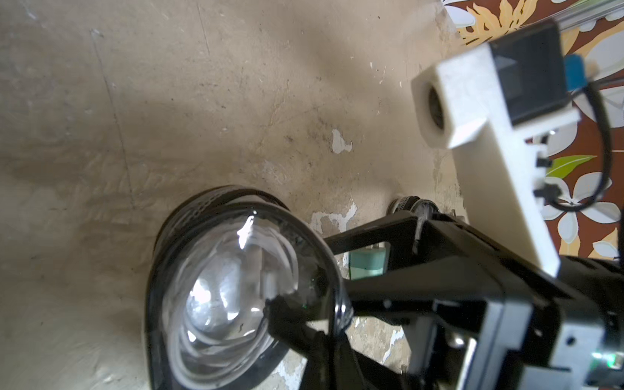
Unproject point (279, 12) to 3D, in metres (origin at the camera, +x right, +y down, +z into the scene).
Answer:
(-0.023, -0.127, 0.195)

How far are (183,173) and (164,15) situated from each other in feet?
0.25

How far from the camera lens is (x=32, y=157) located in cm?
10.3

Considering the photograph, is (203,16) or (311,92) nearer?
(203,16)

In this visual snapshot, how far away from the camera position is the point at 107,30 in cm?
12.2

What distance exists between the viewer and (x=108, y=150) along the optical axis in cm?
11.9

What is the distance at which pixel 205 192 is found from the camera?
14.4 centimetres

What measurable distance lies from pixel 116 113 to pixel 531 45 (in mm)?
169

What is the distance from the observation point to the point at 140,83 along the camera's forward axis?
0.13 meters

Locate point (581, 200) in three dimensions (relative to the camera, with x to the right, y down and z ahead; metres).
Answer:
(0.596, 0.012, 0.519)

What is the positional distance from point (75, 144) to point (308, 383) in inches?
4.91

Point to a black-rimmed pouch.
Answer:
(235,294)

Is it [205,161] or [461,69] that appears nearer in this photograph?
[461,69]

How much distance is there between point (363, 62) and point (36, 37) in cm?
24.4

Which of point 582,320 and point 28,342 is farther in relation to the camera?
point 28,342

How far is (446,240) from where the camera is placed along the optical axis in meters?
0.12

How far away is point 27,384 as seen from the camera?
0.317 ft

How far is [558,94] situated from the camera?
0.09 metres
